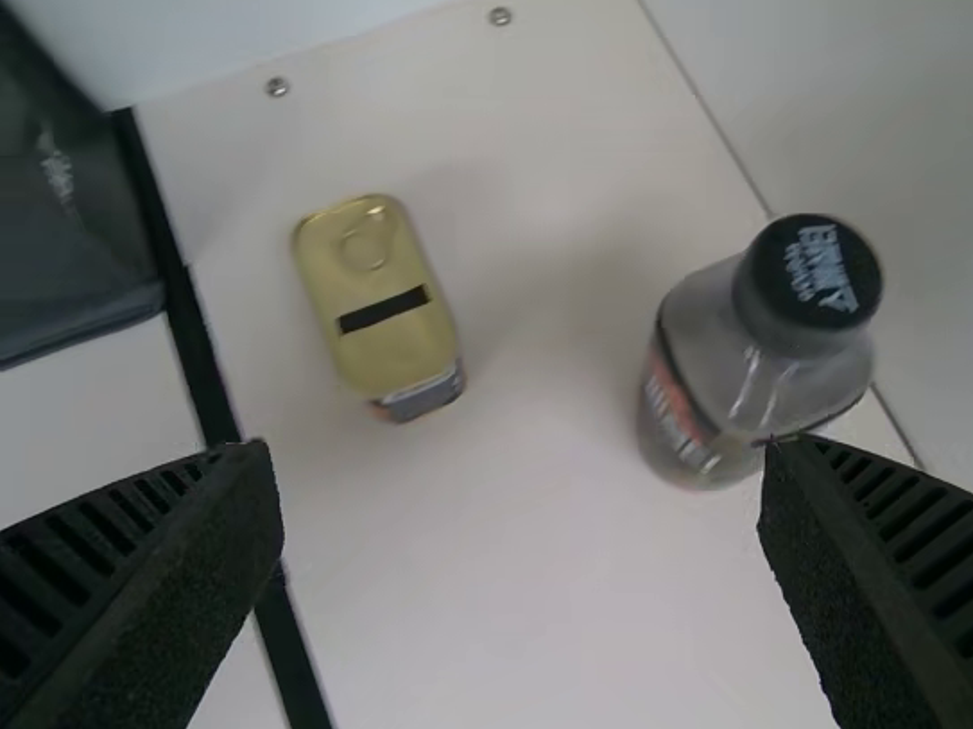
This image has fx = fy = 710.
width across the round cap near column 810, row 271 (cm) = 3.7
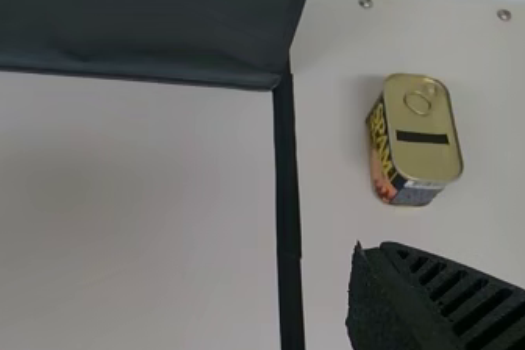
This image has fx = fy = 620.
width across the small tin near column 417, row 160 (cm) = 6.5
